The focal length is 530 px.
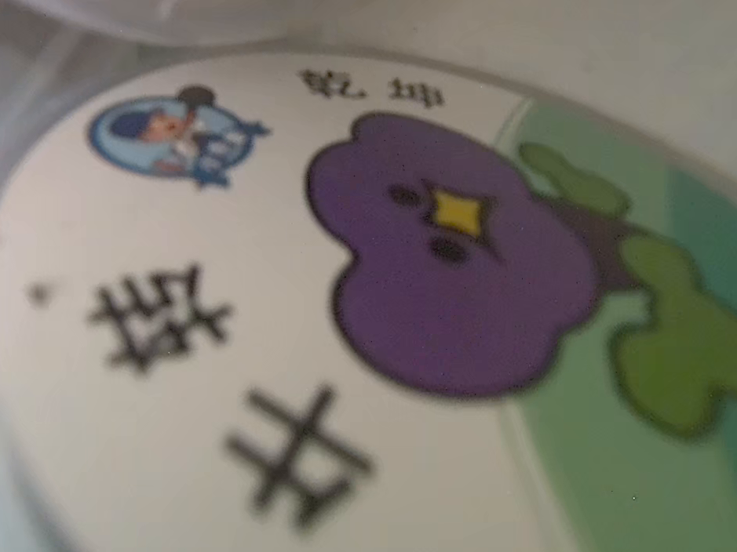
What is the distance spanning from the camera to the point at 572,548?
51 millimetres

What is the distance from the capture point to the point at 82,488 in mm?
44

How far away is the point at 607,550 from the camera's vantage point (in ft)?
0.167

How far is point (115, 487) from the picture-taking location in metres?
0.044

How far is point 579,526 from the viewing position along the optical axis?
5.1cm

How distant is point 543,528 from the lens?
50mm

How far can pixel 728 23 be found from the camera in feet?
0.225
